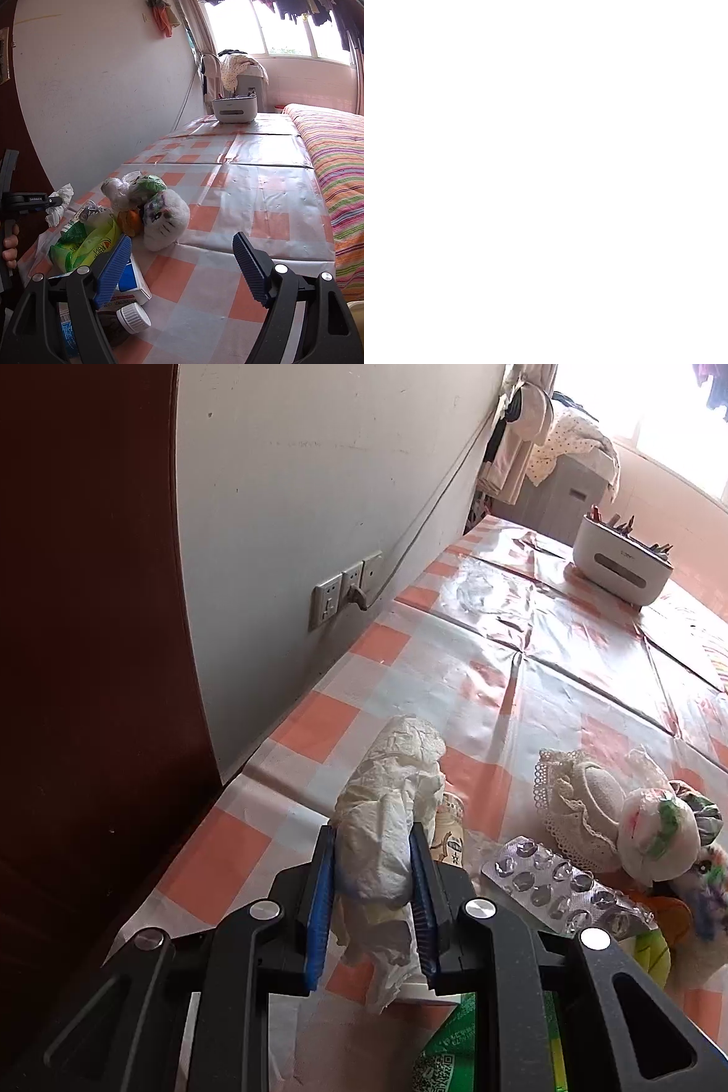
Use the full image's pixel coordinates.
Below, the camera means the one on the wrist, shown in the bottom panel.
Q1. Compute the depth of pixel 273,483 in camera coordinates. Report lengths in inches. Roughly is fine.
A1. Relative to the camera, pixel 273,483 sits at a depth of 15 in.

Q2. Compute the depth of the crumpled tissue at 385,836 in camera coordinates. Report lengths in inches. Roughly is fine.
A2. Relative to the camera, the crumpled tissue at 385,836 sits at a depth of 4 in.

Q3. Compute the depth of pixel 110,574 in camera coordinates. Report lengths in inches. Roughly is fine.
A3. Relative to the camera, pixel 110,574 sits at a depth of 4 in.

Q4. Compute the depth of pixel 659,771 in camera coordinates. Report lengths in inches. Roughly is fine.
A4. Relative to the camera, pixel 659,771 sits at a depth of 7 in.

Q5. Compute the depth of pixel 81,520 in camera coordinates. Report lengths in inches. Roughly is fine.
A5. Relative to the camera, pixel 81,520 sits at a depth of 3 in.

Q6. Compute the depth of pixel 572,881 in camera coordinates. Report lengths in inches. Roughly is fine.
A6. Relative to the camera, pixel 572,881 sits at a depth of 6 in.

